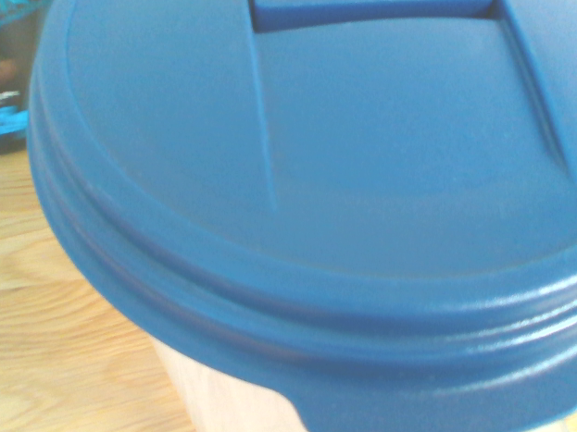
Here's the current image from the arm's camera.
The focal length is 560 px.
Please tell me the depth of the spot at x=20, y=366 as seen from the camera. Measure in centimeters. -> 30.4 centimeters.
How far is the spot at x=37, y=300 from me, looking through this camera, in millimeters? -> 326 millimeters.
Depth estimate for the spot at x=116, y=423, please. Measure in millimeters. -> 290 millimeters.
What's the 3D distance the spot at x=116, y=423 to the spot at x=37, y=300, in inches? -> 3.4 inches.
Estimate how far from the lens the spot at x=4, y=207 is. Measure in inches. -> 14.1 inches.
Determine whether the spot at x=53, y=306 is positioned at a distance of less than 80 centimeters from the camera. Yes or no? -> Yes.
